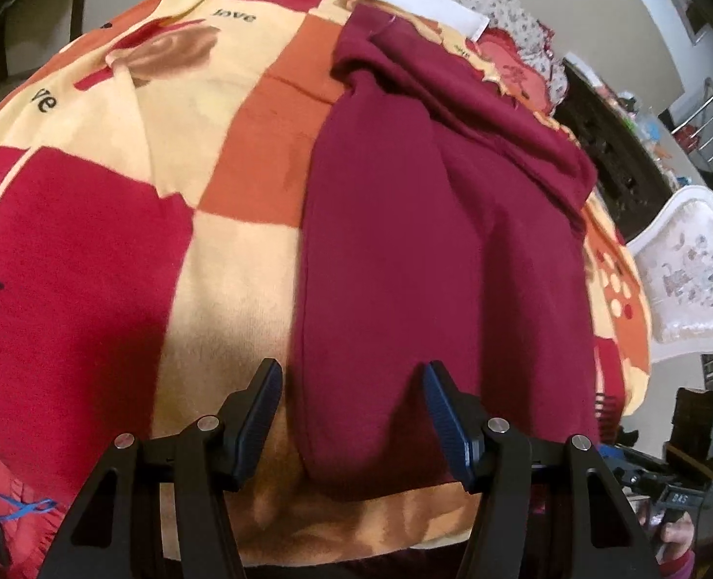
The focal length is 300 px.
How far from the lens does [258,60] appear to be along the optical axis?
0.633 ft

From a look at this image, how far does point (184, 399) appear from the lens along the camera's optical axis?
3.97 inches

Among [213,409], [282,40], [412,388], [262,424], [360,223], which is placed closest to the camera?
[262,424]

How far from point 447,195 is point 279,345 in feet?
0.505

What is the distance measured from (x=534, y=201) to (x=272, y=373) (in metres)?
0.319

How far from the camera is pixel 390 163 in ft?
0.627

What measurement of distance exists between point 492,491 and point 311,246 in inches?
4.90

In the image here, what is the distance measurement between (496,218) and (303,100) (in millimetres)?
177

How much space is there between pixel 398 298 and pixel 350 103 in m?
0.165

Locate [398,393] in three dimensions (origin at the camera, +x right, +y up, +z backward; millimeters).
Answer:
(18, -45, -125)

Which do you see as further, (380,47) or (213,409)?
(380,47)

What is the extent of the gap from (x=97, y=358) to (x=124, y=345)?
0.014 m

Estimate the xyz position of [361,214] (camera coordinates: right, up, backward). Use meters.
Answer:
(0.003, 0.041, -0.162)

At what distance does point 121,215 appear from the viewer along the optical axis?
105 mm

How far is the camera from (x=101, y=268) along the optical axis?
94 mm

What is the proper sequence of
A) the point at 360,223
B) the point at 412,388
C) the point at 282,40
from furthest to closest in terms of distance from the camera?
the point at 282,40
the point at 360,223
the point at 412,388

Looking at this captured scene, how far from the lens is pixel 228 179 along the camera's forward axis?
0.482 feet

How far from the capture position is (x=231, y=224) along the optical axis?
0.455ft

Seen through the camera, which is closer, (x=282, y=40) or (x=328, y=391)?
(x=328, y=391)

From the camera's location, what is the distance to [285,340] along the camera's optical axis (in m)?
0.131

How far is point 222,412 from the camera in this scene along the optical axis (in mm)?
80

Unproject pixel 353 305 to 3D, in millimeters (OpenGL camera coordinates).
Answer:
(-1, -7, -137)
